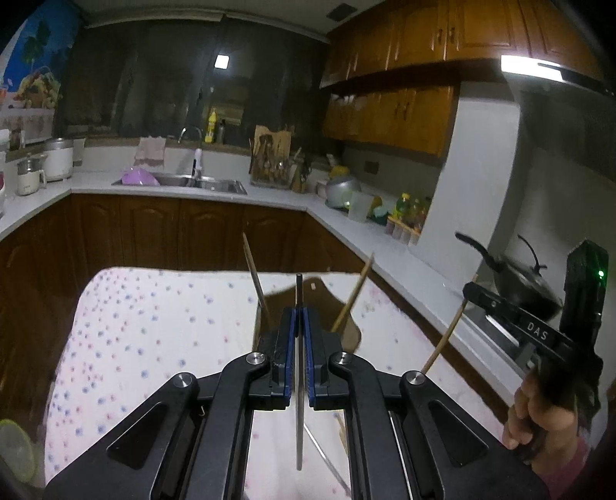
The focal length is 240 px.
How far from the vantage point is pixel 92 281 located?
40.2 cm

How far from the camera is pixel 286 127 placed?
1.744 meters

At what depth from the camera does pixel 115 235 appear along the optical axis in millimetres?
1039

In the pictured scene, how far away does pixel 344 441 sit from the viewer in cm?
26.4

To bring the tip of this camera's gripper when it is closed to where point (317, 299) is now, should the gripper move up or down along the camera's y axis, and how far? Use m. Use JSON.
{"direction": "down", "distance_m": 0.033}

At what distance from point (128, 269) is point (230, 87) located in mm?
1661

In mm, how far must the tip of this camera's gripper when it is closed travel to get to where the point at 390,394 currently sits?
77

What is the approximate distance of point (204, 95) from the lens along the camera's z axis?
4.704ft

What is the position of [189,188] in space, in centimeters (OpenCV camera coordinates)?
(-58.7, -35.4, 117.7)

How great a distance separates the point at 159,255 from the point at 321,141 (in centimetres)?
155.0

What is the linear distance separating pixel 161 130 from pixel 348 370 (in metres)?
1.971

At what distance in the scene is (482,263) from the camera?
0.688m

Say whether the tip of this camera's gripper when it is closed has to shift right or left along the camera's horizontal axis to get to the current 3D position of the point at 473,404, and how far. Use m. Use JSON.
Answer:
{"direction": "right", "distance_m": 0.383}

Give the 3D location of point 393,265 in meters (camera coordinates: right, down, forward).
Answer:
(0.352, 0.048, 0.811)

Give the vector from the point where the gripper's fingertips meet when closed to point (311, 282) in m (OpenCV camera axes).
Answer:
(0.021, 0.007, 0.202)

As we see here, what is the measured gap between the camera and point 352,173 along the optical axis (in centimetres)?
186.3

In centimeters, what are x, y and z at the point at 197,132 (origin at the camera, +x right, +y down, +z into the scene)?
(-67.6, -82.2, 137.4)

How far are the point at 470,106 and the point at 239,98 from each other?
1.585 m

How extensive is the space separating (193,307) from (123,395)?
25.1cm

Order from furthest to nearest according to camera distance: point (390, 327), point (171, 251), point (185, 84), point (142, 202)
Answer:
1. point (185, 84)
2. point (171, 251)
3. point (142, 202)
4. point (390, 327)

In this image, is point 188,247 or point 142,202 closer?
point 142,202

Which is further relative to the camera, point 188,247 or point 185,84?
point 185,84

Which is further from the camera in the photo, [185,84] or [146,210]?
[185,84]

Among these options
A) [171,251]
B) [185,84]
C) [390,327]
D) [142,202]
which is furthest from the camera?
[185,84]

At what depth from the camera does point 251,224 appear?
1.303 m

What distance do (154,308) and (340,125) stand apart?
1651mm

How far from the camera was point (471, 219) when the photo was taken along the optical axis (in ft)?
2.383
